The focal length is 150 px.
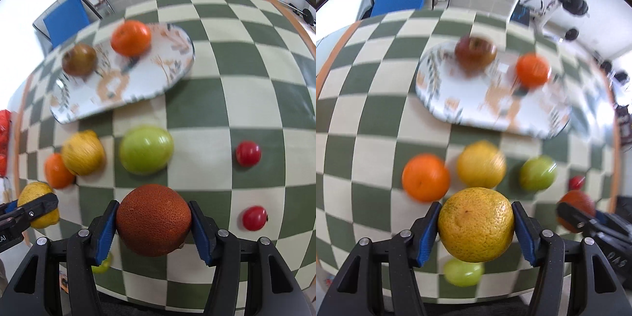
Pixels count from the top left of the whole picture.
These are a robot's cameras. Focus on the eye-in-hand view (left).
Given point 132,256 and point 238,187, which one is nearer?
point 238,187

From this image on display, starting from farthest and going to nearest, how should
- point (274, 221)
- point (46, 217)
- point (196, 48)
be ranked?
1. point (196, 48)
2. point (274, 221)
3. point (46, 217)

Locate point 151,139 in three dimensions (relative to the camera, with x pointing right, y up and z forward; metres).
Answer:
(-0.006, 0.018, 0.145)

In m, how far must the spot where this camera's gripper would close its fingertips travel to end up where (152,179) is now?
0.061

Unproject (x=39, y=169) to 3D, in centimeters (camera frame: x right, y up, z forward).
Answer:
(-27.3, -2.2, 26.7)

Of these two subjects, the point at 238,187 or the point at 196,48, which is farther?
the point at 196,48

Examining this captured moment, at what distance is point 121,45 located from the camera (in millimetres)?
162

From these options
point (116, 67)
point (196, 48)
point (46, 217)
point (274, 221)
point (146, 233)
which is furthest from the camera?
point (116, 67)

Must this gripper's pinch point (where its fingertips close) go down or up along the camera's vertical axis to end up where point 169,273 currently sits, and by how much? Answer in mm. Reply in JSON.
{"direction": "down", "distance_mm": 125}

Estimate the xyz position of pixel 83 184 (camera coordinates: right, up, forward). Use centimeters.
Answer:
(-12.2, -4.3, 22.1)

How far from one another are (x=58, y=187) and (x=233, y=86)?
295 mm

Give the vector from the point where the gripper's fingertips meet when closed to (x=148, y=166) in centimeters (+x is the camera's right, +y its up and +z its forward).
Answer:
(-0.6, 3.4, 2.3)

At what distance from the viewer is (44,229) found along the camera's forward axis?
261 mm

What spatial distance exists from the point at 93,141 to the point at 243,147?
0.576ft

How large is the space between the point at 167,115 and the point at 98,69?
0.158 m

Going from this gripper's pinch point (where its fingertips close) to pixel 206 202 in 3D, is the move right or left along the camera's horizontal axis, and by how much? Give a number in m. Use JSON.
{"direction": "right", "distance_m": 0.061}

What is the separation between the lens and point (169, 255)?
0.173m

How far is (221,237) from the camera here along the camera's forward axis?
63 millimetres

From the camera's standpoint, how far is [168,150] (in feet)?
0.494

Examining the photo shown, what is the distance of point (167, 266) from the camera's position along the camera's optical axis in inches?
6.79

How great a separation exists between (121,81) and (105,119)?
63 millimetres

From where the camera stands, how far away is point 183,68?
0.158 m

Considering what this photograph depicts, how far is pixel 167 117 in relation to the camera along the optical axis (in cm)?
18.5

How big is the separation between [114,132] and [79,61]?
0.138 m

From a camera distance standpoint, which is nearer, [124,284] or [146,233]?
[146,233]

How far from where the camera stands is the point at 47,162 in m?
0.190

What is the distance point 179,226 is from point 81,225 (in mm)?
222
